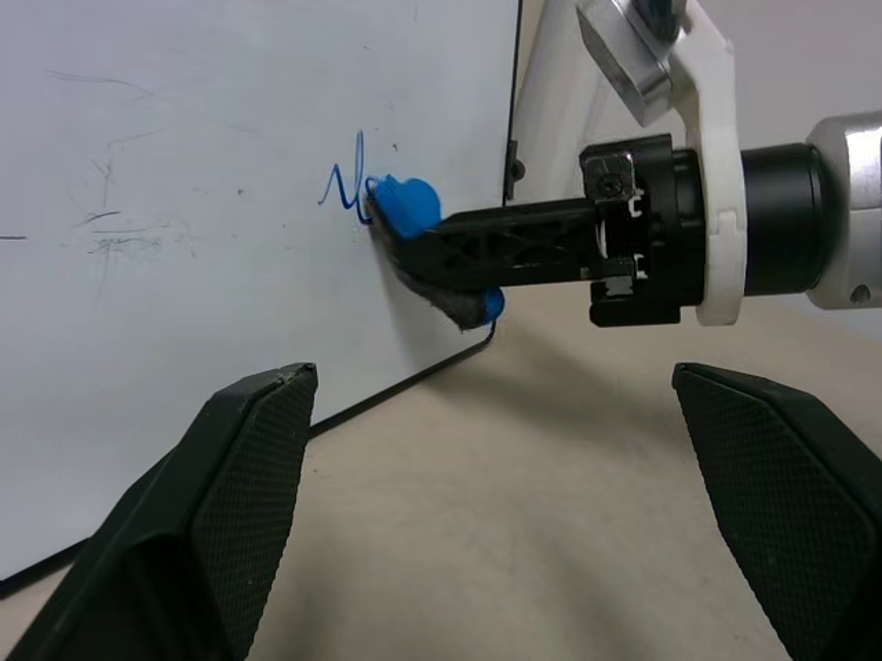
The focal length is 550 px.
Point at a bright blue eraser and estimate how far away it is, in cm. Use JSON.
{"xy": [408, 205], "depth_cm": 20.1}
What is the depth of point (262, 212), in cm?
15.9
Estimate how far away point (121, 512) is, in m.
0.06
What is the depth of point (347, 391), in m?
0.21
